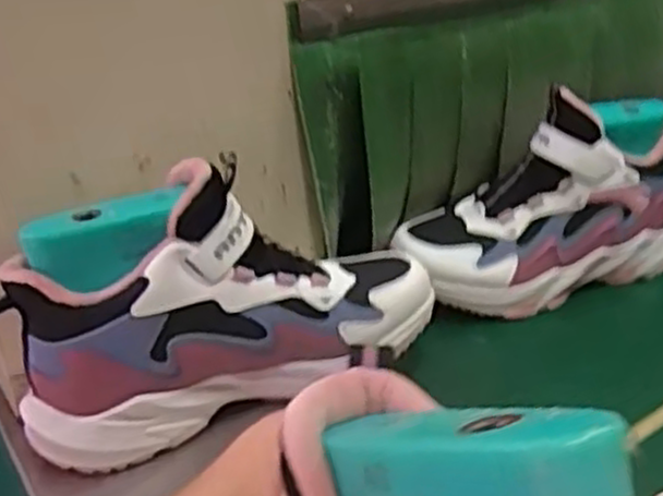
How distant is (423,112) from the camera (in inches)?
26.35

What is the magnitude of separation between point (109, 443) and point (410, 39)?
0.351m

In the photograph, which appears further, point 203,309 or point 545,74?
point 545,74

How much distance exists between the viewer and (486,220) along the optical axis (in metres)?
0.687

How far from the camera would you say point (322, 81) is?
0.593m

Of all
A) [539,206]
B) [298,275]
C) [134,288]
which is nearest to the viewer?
[134,288]

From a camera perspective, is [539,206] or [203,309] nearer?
[203,309]

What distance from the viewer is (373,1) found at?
0.602 meters

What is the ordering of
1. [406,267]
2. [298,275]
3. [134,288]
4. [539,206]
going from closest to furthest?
1. [134,288]
2. [298,275]
3. [406,267]
4. [539,206]

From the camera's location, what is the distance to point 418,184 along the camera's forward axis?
70.2 cm

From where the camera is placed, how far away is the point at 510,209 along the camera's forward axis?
680 millimetres

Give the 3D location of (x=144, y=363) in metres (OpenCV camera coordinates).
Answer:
(-0.109, 0.068, 0.510)

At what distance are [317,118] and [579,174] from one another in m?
0.232

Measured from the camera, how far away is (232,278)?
51.5cm

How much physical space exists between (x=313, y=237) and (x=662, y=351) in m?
0.320

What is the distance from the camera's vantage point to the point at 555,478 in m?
0.173

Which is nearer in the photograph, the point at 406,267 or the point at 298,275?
the point at 298,275

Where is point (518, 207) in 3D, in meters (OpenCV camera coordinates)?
(0.157, -0.034, 0.678)

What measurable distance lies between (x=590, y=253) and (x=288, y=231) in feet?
0.856

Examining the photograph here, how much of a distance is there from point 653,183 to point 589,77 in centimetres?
12.2

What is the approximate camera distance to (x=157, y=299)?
49.8 centimetres

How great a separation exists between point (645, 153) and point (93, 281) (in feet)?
1.504

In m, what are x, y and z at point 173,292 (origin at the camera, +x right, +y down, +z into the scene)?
(-0.091, 0.026, 0.501)
